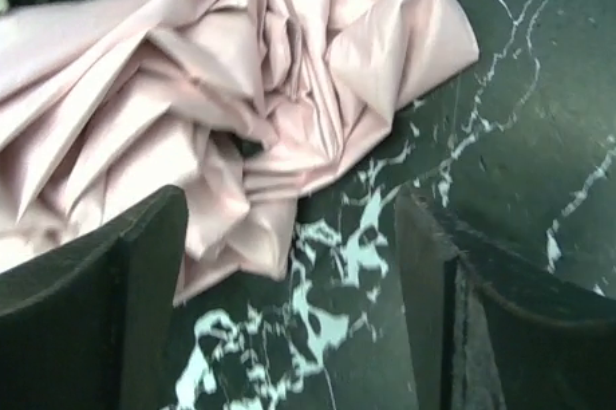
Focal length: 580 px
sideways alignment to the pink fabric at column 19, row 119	3.4 inches left.
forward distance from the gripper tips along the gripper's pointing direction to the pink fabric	1.5 inches.
